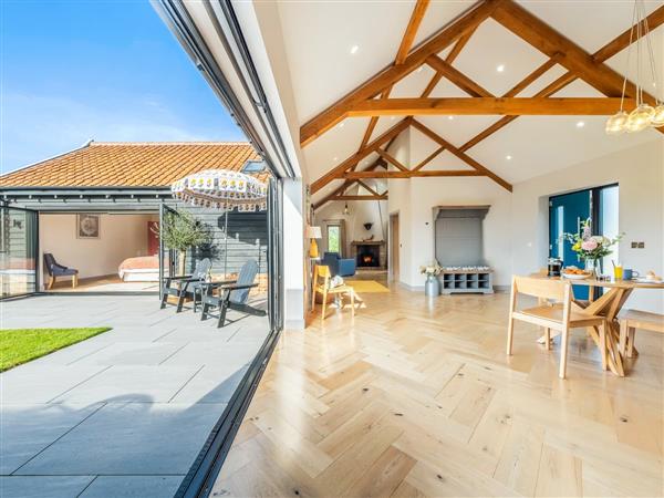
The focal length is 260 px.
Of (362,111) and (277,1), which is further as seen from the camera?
(362,111)

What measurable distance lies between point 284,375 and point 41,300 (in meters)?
5.85

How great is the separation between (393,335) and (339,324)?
758 mm

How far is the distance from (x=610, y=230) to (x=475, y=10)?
13.5 ft

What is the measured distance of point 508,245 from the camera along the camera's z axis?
6.11 metres

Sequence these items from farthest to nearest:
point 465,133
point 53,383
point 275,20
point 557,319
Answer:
point 465,133
point 557,319
point 53,383
point 275,20

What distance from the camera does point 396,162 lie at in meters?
6.36

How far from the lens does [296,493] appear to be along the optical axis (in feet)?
3.64

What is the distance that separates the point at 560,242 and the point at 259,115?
6.27 m

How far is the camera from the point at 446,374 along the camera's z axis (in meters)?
2.15

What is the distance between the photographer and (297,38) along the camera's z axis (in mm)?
1952

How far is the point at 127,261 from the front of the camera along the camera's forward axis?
6680 mm

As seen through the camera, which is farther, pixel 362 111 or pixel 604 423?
pixel 362 111

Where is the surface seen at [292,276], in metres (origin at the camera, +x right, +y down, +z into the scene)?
(-0.49, 0.34, 3.28)

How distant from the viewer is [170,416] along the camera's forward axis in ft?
5.27

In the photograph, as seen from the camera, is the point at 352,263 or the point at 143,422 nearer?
the point at 143,422

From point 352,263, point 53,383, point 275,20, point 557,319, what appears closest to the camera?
point 275,20

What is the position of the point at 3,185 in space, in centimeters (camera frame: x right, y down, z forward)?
(-682, -132, 543)

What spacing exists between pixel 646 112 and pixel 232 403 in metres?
3.90

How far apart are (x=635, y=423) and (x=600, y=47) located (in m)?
4.22

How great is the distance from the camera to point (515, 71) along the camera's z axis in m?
4.04

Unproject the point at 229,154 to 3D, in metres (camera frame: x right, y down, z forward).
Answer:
(-2.80, -2.59, 7.15)

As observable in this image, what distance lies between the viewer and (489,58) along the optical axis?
3934mm
